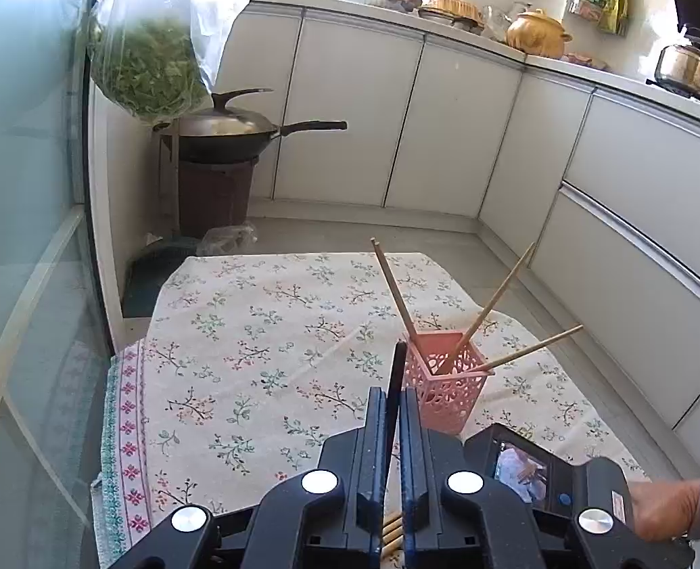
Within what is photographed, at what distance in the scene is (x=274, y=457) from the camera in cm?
38.8

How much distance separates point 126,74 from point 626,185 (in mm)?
1088

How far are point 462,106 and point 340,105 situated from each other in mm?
429

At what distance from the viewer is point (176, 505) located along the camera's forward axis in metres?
0.318

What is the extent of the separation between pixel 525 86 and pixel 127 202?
4.346 ft

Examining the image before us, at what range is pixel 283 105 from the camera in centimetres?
122.0

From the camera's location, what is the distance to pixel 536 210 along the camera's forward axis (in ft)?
4.137

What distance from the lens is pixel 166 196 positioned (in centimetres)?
108.7

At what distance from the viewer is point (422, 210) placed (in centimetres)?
155.4

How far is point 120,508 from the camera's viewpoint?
29.9 centimetres

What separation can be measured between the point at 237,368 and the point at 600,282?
0.964 metres

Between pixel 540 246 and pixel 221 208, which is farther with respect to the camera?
pixel 540 246

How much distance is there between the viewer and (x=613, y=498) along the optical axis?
0.674 ft

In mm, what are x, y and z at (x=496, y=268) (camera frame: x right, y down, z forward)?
(526, -61, 1444)

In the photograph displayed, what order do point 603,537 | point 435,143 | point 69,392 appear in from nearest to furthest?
1. point 603,537
2. point 69,392
3. point 435,143

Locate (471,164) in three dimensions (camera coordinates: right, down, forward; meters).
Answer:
(0.447, -0.454, 1.468)

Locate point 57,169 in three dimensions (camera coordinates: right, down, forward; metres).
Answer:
(-0.288, -0.112, 0.322)

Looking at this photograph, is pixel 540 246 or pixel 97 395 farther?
pixel 540 246

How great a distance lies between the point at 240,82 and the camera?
114.6 centimetres

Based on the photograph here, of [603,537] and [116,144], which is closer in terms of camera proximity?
[603,537]

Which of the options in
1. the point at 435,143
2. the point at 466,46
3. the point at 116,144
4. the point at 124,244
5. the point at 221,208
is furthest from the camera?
the point at 435,143

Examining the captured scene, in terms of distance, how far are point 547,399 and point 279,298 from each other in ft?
1.352

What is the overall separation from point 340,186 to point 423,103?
406 mm
